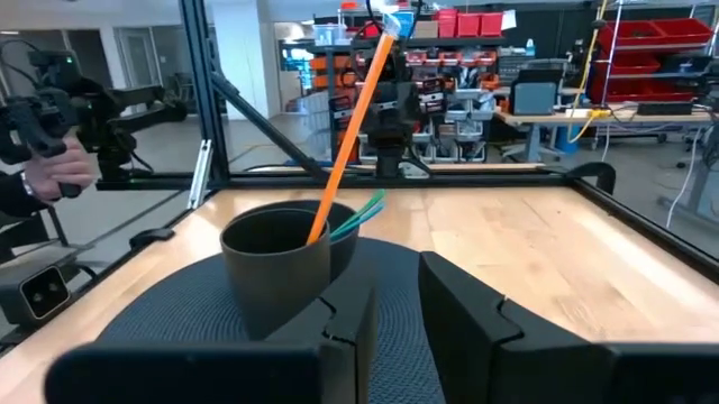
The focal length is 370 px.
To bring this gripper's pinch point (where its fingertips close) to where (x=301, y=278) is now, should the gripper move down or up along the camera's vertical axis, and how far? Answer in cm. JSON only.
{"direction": "down", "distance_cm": 3.0}

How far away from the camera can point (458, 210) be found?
62.7cm

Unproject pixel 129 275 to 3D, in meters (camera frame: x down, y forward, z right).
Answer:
(0.090, 0.462, -0.295)

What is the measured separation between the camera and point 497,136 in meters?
3.98

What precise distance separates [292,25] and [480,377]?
5.49m

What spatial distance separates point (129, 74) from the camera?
4837mm

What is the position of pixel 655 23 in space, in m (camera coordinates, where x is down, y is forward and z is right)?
(-1.939, 3.837, 3.142)

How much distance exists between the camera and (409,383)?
0.944 ft

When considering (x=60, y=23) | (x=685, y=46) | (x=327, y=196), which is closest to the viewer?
(x=327, y=196)

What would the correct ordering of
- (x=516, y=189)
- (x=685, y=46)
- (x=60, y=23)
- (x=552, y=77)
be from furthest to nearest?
1. (x=60, y=23)
2. (x=685, y=46)
3. (x=552, y=77)
4. (x=516, y=189)

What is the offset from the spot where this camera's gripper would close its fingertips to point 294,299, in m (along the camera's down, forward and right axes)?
(0.045, 0.136, -0.054)

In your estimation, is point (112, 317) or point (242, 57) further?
point (242, 57)

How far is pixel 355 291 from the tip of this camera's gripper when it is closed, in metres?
0.03

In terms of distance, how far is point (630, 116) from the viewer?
2.08m

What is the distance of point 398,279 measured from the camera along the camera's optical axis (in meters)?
0.43

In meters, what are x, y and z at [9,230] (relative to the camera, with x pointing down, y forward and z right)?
(0.151, 2.126, -2.068)

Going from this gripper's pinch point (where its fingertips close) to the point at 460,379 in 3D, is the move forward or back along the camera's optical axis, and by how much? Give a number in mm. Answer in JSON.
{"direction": "back", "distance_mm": 35}

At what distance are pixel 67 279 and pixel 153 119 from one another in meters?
0.49

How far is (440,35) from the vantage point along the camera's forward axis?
2118mm

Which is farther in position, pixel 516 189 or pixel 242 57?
pixel 242 57

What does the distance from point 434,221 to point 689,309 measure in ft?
1.05

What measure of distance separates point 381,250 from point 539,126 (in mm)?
2234

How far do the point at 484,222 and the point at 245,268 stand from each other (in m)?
0.44

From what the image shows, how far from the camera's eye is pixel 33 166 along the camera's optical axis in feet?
1.69

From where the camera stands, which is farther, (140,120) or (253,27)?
(253,27)

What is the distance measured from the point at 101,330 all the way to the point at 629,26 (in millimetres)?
4975

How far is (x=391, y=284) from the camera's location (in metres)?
0.42
